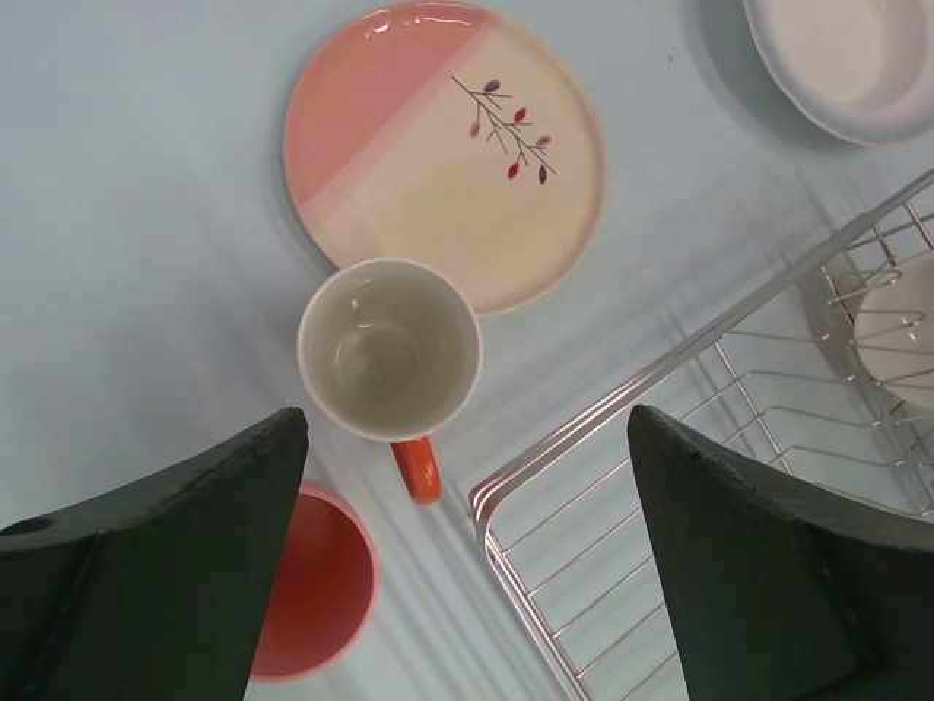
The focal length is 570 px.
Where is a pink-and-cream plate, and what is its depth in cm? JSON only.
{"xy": [445, 145], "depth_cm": 36.8}
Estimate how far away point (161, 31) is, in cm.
33.6
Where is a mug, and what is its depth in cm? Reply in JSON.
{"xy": [390, 346], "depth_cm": 34.9}
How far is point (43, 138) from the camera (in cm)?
31.6
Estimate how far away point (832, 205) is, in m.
0.443
